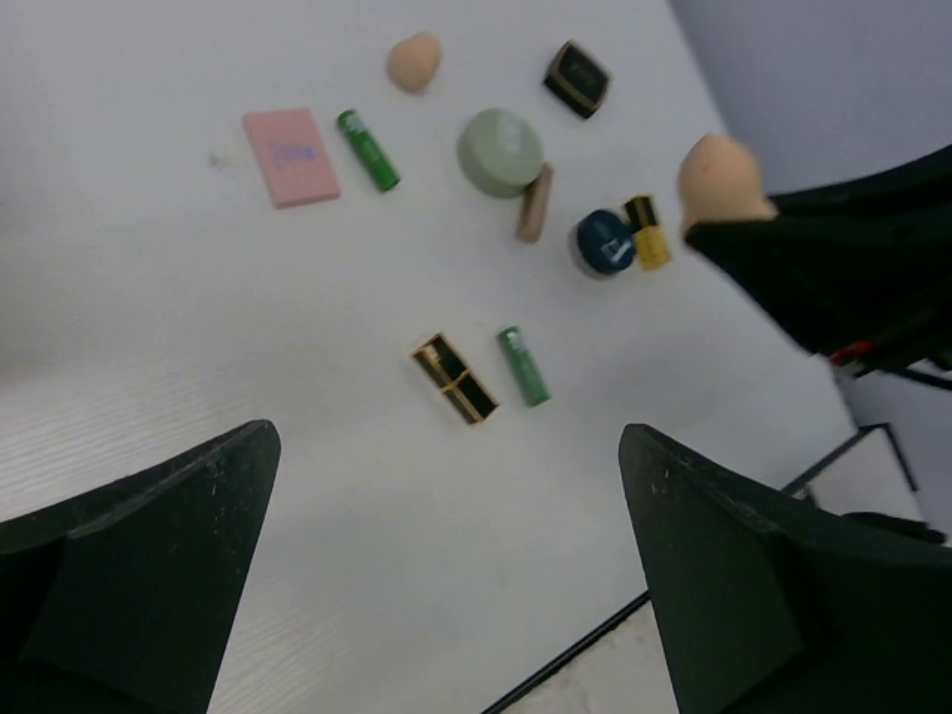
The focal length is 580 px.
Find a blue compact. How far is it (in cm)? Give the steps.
Pixel: (603, 237)
Edge pixels: (582, 220), (629, 266)
Apparent span = √((629 - 582)² + (266 - 220)²) = 66 px
Real span ≈ 6.2 cm
Depth = focal length · real span / apparent span = 580 · 6.2 / 66 = 54.5 cm
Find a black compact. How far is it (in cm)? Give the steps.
Pixel: (576, 78)
Edge pixels: (554, 58), (601, 101)
Apparent span = √((601 - 554)² + (101 - 58)²) = 64 px
Real span ≈ 6.5 cm
Depth = focal length · real span / apparent span = 580 · 6.5 / 64 = 58.9 cm
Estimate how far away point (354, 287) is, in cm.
44.2
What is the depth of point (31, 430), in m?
0.33
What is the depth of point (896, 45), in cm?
62.1
